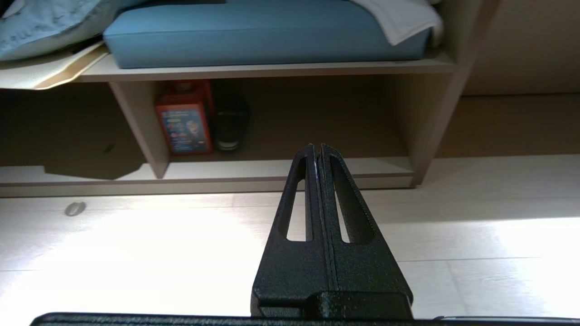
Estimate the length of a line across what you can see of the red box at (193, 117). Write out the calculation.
Actual size: about 15.9 cm
Edge pixels: (159, 119), (212, 116)
Size in pixels = sqrt((212 - 159)^2 + (119 - 116)^2) = 53 px
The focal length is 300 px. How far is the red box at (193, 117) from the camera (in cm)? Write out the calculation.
Depth = focal length * actual size / size in pixels = 300 * 15.9 / 53 = 90.0 cm
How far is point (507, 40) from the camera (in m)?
1.144
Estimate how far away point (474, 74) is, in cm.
123.2
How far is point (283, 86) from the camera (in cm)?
123.4
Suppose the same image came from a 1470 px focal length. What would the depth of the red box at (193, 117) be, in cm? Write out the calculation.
Depth = focal length * actual size / size in pixels = 1470 * 15.9 / 53 = 441.0 cm
